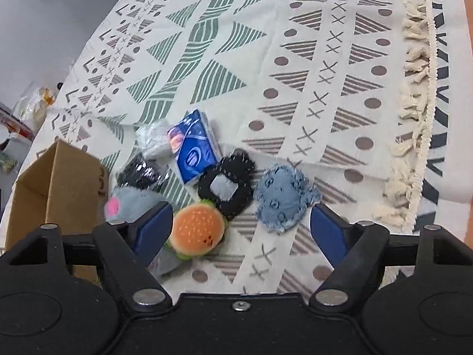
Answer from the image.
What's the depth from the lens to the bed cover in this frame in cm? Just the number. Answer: 37.5
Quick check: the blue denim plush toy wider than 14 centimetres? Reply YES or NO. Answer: NO
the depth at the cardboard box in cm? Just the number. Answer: 32.5
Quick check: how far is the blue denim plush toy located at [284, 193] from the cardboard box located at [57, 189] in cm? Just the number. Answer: 26.6
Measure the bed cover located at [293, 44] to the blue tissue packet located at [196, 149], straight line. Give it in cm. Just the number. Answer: 17.7
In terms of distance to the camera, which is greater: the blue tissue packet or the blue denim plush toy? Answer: blue tissue packet
